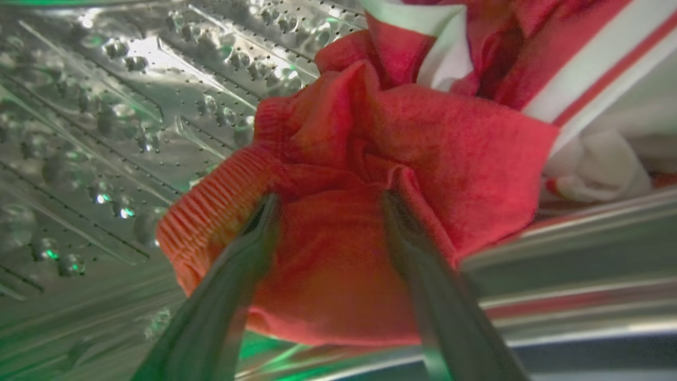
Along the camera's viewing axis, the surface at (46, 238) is 148 millimeters out.
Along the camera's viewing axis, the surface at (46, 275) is 142 millimeters out.
